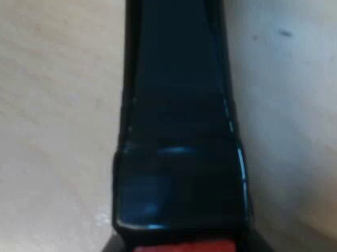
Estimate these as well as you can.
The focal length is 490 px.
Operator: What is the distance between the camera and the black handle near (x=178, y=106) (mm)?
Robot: 92 mm
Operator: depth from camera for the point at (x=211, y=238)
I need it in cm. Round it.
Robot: 9 cm
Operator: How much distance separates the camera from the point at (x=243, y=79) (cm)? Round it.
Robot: 15 cm
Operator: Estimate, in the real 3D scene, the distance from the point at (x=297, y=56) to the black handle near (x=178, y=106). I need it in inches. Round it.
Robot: 3 in
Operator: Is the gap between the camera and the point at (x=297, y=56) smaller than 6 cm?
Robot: no
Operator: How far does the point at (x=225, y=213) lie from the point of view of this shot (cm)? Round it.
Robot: 9 cm
